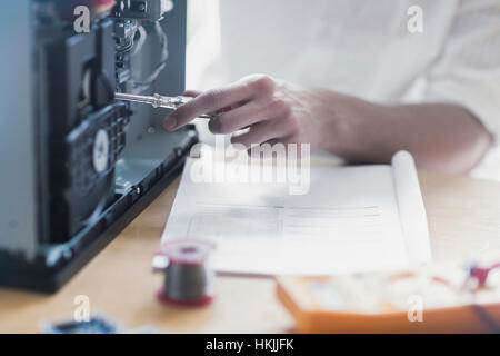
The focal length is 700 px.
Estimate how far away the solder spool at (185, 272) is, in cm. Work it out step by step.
Edges: (186, 238), (186, 305)
Actual size ~ 6.5 cm
Size in the image = 305 - 238 = 67 px
Depth = focal length * actual size / size in the image = 700 * 6.5 / 67 = 67.9 cm
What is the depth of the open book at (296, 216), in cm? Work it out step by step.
Edges: (172, 206), (427, 216)
Actual size ~ 31.4 cm
Size in the image = sqrt((427 - 172)**2 + (216 - 206)**2) = 255 px
Depth = focal length * actual size / size in the image = 700 * 31.4 / 255 = 86.2 cm
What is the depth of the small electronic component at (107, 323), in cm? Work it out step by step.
Edges: (41, 327), (154, 327)
Actual size ~ 10.2 cm
Size in the image = 154 - 41 = 113 px
Depth = focal length * actual size / size in the image = 700 * 10.2 / 113 = 63.2 cm
